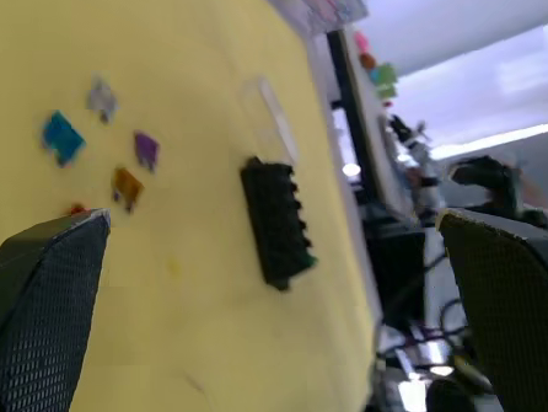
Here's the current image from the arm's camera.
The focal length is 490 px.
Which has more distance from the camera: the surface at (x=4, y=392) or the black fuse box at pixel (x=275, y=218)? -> the black fuse box at pixel (x=275, y=218)
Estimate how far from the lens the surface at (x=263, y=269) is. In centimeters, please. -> 36.5 cm
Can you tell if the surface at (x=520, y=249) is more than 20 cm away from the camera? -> no
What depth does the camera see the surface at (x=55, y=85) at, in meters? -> 0.190 m
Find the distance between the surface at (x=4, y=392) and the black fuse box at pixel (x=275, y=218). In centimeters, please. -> 31.8 cm
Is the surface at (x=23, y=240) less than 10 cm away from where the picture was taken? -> yes
